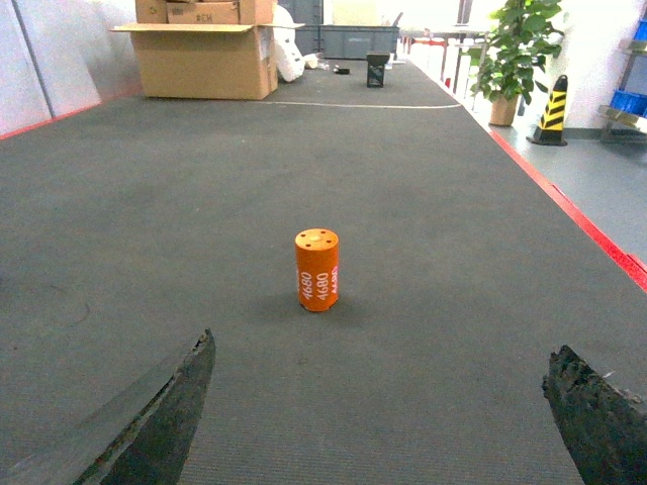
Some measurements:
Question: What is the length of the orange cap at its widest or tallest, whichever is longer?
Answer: 9.1 cm

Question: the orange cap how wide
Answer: 4.3 cm

